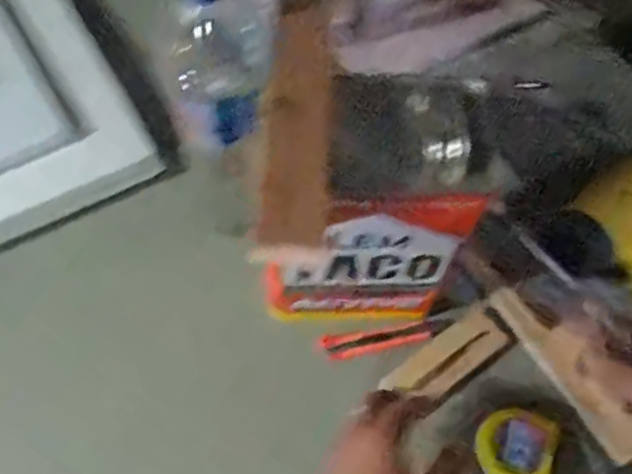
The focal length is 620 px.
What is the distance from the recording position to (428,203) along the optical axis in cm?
43.8

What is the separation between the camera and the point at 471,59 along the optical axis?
830 mm

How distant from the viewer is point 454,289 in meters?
0.63

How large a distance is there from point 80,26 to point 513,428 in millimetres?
684

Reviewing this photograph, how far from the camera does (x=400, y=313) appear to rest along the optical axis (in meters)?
0.60

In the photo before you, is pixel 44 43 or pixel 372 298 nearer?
pixel 372 298

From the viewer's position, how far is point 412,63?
87.2 centimetres

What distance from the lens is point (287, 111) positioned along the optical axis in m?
0.44

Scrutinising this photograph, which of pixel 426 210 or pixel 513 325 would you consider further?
pixel 513 325

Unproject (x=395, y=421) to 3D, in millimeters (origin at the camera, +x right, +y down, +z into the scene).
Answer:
(58, 136, 454)

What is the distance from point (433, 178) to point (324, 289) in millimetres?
184

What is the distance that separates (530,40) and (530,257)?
29.5 cm

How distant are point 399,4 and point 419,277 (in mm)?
463

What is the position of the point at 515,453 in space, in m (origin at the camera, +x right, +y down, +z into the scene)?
(0.172, 0.187, 0.533)

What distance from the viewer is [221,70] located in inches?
19.73

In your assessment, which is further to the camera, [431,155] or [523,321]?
[523,321]

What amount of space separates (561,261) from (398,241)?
24.2 cm

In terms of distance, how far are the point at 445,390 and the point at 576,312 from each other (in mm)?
152

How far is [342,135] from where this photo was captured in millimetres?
434

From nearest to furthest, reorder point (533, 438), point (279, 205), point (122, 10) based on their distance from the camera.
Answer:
1. point (279, 205)
2. point (533, 438)
3. point (122, 10)

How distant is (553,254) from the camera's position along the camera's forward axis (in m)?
0.63

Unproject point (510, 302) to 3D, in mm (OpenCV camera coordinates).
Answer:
(196, 66, 622)

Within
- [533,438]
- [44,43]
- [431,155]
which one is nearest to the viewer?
[431,155]
